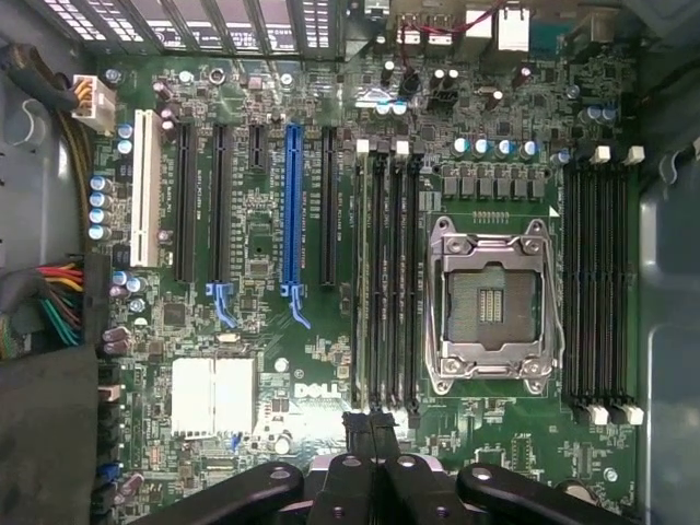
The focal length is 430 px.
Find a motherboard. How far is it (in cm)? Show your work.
Position in the image: (383, 230)
Endpoints: (112, 288), (633, 277)
Size in pixels = √((633 - 112)² + (288 - 277)²) = 521 px
Actual size ≈ 30.4 cm
Depth = focal length × actual size / size in pixels = 430 × 30.4 / 521 = 25.1 cm
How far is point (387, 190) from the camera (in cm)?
25.3
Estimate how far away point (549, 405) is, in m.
0.26
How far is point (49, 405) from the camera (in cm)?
18.5
